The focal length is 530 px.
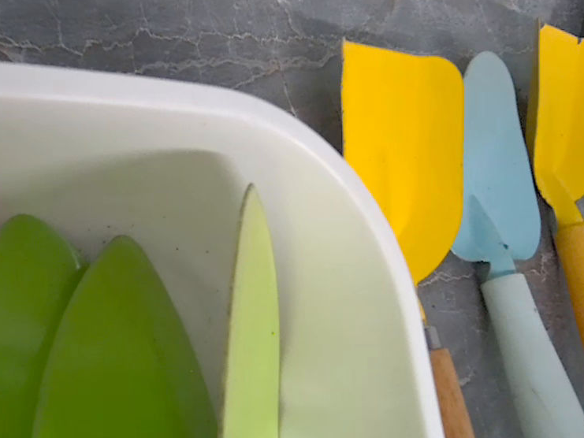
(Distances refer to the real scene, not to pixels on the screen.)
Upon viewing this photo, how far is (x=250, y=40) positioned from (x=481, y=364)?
0.16m

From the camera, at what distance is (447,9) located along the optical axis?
0.29 meters

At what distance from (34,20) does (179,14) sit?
0.05 metres

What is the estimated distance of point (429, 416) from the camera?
12.3cm

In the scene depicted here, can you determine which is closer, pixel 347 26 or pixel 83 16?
pixel 83 16

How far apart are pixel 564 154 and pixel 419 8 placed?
0.11 metres

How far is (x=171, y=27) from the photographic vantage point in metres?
0.18

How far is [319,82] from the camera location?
0.715ft

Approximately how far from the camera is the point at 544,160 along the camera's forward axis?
0.964ft

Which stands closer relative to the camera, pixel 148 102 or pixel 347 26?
pixel 148 102

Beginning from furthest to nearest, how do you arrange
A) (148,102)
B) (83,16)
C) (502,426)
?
(502,426)
(83,16)
(148,102)

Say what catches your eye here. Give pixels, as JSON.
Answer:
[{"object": "green shovel", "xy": [254, 338]}]

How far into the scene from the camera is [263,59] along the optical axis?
7.93 inches

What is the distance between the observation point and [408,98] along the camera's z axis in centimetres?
21.7

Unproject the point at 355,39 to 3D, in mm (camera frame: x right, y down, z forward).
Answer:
(26, -73, 237)

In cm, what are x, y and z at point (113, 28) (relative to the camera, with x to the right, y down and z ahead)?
(-5.8, -5.8, 16.4)

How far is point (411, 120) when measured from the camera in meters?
0.22
